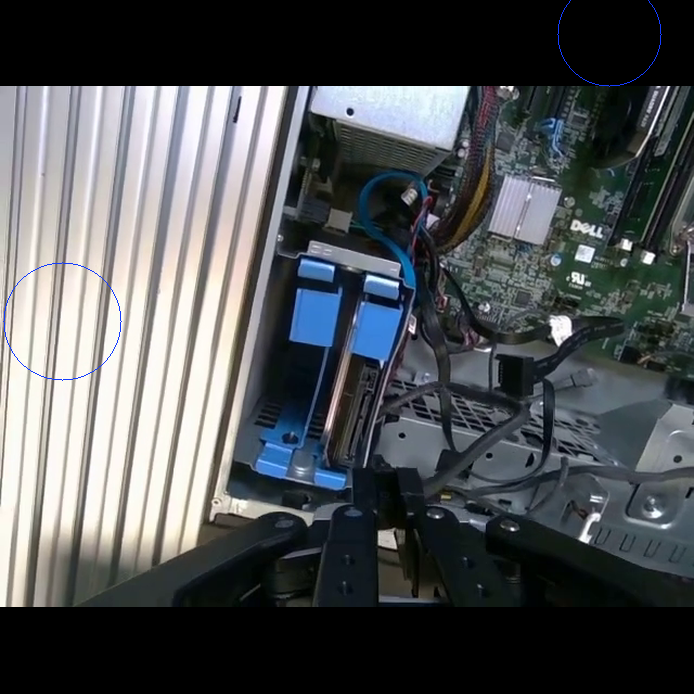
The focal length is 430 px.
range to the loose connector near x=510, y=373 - 156 mm
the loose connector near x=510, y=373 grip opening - 13 mm
